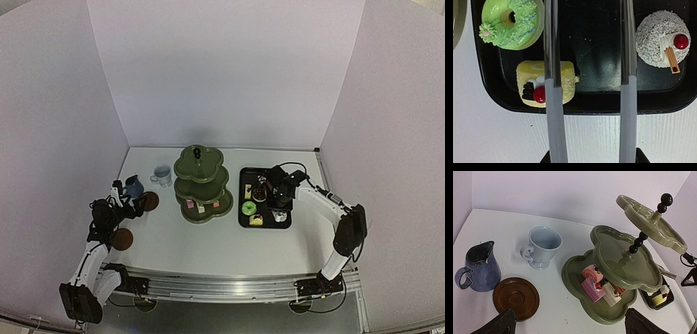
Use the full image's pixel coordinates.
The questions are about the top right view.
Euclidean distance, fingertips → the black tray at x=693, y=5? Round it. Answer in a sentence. The separation between the fingertips and the black tray at x=693, y=5 measures 17 centimetres.
